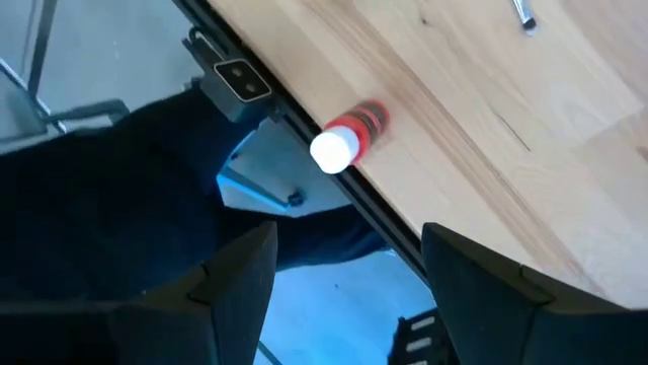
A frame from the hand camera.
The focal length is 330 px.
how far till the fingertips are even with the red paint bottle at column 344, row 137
10.5 cm
